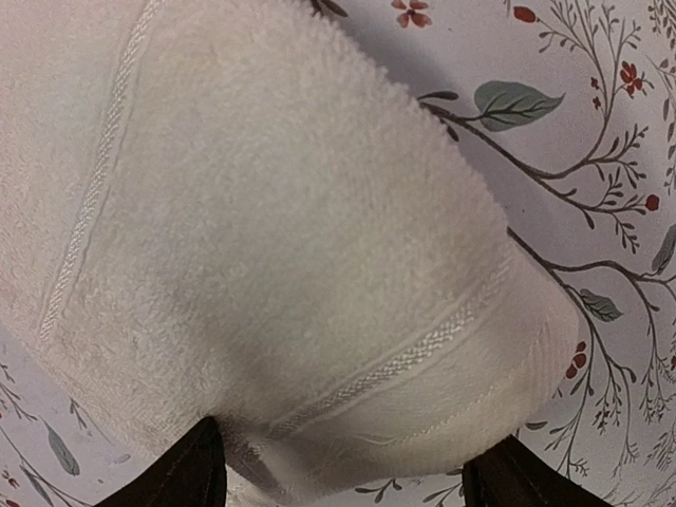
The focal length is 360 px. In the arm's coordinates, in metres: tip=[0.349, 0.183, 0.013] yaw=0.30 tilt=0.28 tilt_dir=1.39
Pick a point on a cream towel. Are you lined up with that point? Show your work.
Cream towel: pixel (247, 238)
Where the gripper would land: (343, 430)
Offset right in the image ≈ -0.021 m
Offset up in the image ≈ 0.058 m
Image right, in the arm's axes = (cos(yaw), sin(yaw)) = (cos(0.30), sin(0.30)) = (0.955, 0.296)
Image up, in the arm's axes = (-sin(yaw), cos(yaw)) = (-0.296, 0.955)
Move = offset right × image right + offset up × image up = -0.021 × (0.955, 0.296) + 0.058 × (-0.296, 0.955) = (-0.037, 0.049) m
Goal = tip + move = (0.349, 0.183) + (-0.037, 0.049) = (0.312, 0.232) m
Length of the move = √((-0.037)² + 0.049²) = 0.061 m
Lined up (within 0.02 m)? 0.061 ≥ 0.02, so no
